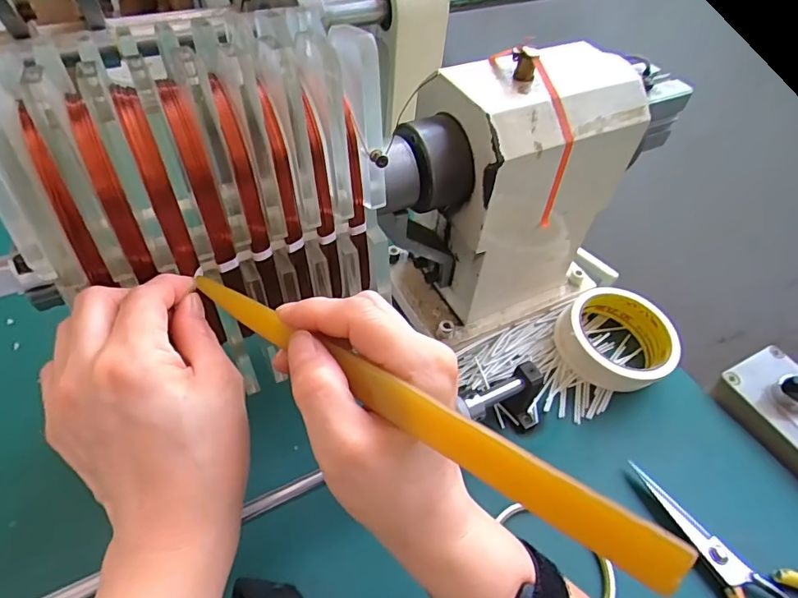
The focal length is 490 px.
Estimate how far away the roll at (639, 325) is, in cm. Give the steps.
Endpoints: (553, 339), (679, 339)
Real span ~ 10.9 cm
Span in the image = 679 - 553 = 126 px
Distance from the camera = focal length * real span / span in the image = 490 * 10.9 / 126 = 42.4 cm
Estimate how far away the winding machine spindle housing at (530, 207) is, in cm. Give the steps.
Endpoints: (587, 41), (411, 322)
Real span ~ 27.1 cm
Span in the image = sqrt((587 - 411)**2 + (322 - 41)**2) = 332 px
Distance from the camera = focal length * real span / span in the image = 490 * 27.1 / 332 = 40.0 cm
